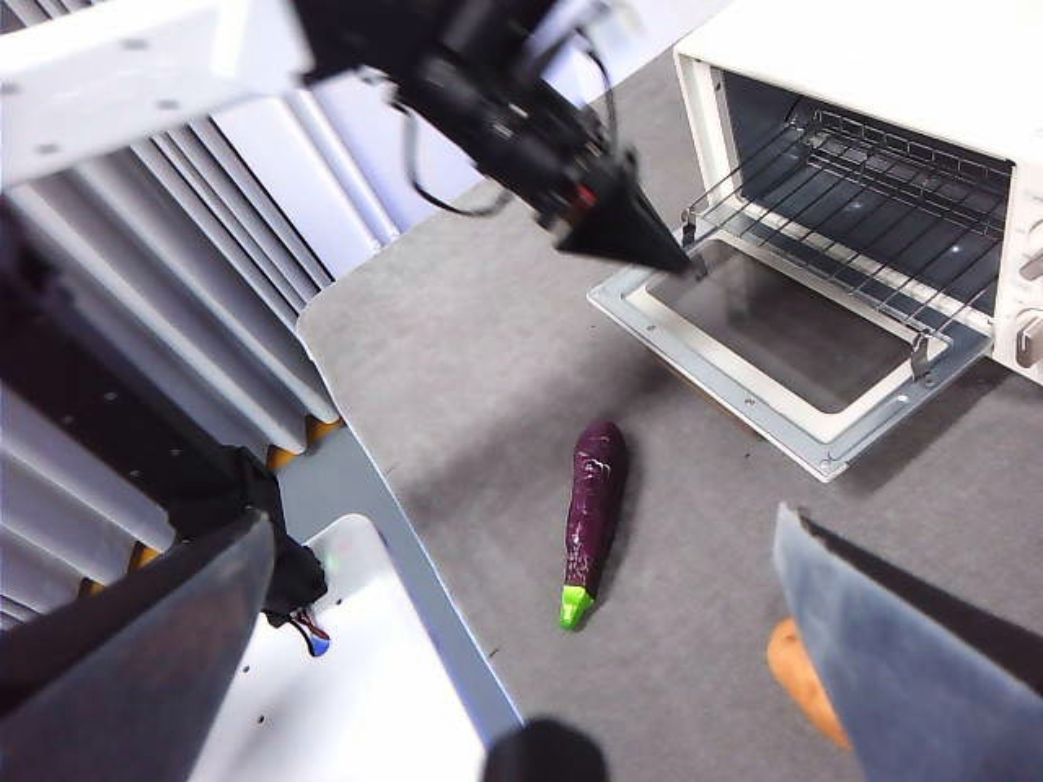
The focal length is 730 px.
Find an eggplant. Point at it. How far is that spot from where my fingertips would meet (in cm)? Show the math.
Where the fingertips would meet: pixel (540, 565), depth ~ 12.3 cm
Eggplant: pixel (590, 518), depth ~ 55.7 cm
Ahead = object depth - fingertip depth = 55.7 - 12.3 = 43.4 cm
Right of the fingertips ~ 4.2 cm
Down from the fingertips ~ 6.9 cm
Distance = sqrt(ahead**2 + right**2 + down**2) = sqrt(43.4**2 + 4.2**2 + 6.9**2) = 44.1 cm
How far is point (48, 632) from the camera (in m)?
0.073
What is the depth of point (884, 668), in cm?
8.8
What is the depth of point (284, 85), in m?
0.354
